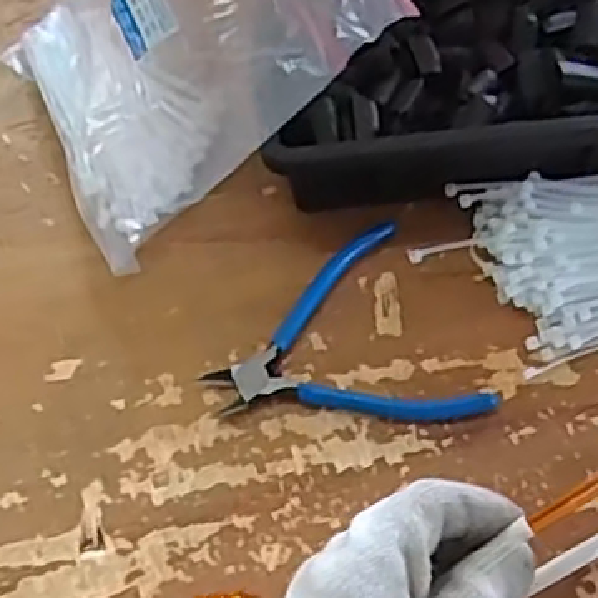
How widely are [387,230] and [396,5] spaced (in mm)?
128

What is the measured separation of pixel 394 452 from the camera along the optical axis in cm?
48.4

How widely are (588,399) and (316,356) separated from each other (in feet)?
0.488

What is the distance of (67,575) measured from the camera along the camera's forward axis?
463 mm

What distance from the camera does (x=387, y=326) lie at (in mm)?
528

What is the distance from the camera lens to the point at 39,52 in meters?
0.640

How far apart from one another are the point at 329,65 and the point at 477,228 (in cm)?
12.5

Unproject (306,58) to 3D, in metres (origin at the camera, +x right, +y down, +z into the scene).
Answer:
(0.005, -0.125, 0.511)

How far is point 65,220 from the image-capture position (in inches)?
23.05

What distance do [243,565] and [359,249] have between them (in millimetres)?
195

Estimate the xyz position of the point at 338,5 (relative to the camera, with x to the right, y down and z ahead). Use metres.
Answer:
(0.020, -0.146, 0.487)

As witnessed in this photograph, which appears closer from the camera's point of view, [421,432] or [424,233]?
[421,432]

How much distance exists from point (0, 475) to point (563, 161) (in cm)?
35.1

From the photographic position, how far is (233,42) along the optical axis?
58.0 cm

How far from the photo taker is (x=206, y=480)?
1.591 feet

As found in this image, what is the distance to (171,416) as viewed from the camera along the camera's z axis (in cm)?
50.6

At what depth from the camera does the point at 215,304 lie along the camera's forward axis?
0.543 metres

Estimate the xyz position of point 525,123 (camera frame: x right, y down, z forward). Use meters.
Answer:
(0.128, -0.098, 0.533)

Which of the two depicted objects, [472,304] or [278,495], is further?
[472,304]

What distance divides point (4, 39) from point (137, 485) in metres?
0.343
